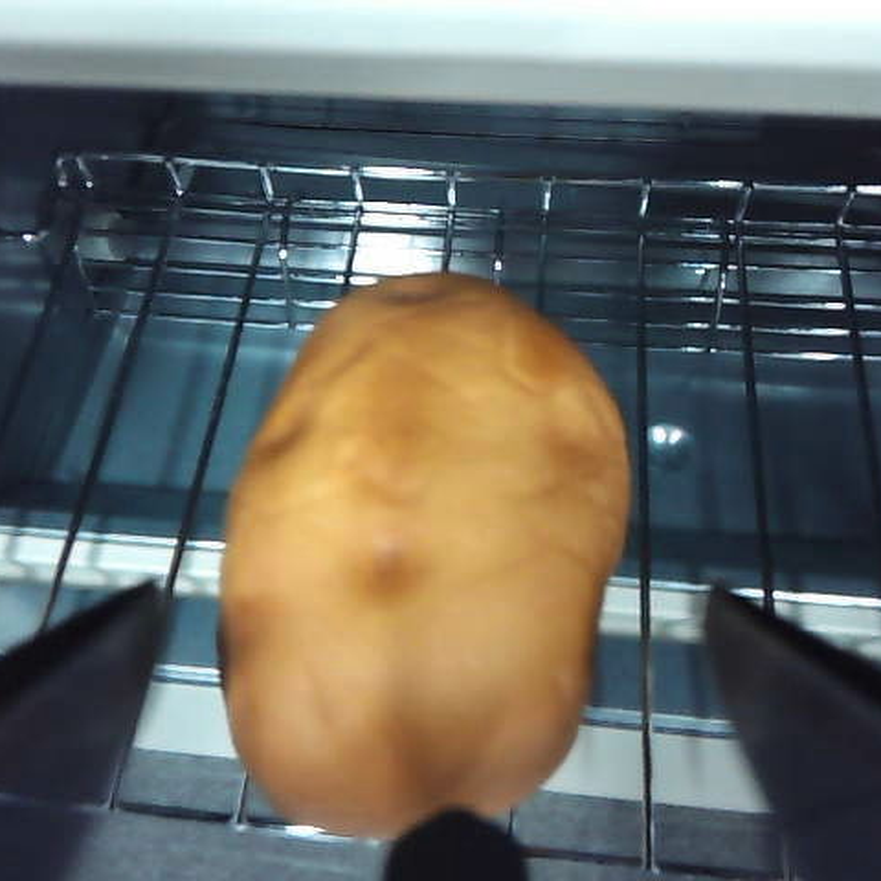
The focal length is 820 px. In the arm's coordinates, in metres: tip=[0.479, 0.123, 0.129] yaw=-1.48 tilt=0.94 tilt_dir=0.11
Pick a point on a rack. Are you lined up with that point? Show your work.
Rack: at (450, 239)
Spot straight below the gripper: (445, 597)
Error right in the picture ≈ -0.001 m
Error up in the picture ≈ 0.149 m
Picture right, in the arm's axes = (cos(yaw), sin(yaw)) = (cos(-1.48), sin(-1.48)) = (0.091, -0.996)
Picture up, in the arm's axes = (-sin(yaw), cos(yaw)) = (0.996, 0.091)
Move = error right × picture right + error up × picture up = -0.001 × (0.091, -0.996) + 0.149 × (0.996, 0.091) = (0.148, 0.015) m
Goal = tip + move = (0.479, 0.123) + (0.148, 0.015) = (0.627, 0.138) m
Length of the move = √(0.148² + 0.015²) = 0.149 m
Lined up (within 0.02 m)? 0.149 ≥ 0.02, so no
